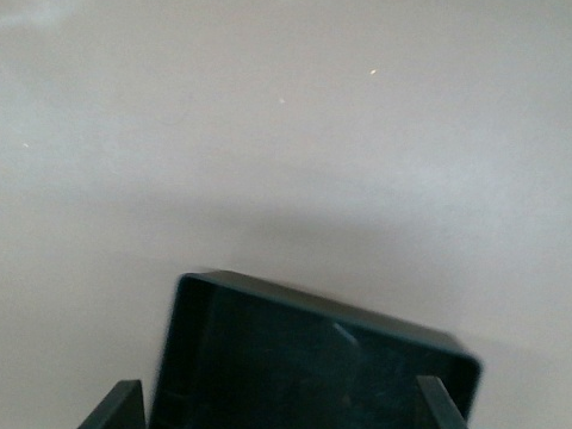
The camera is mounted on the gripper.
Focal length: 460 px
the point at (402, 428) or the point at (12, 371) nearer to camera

The point at (402, 428).

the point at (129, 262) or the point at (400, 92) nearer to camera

The point at (400, 92).

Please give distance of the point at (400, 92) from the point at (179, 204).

It's about 12.0 inches.

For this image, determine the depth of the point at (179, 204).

I'd say 23.4 inches.

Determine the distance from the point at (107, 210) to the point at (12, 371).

Around 10.5 inches, point to point.

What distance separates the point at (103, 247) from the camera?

That's 24.3 inches.

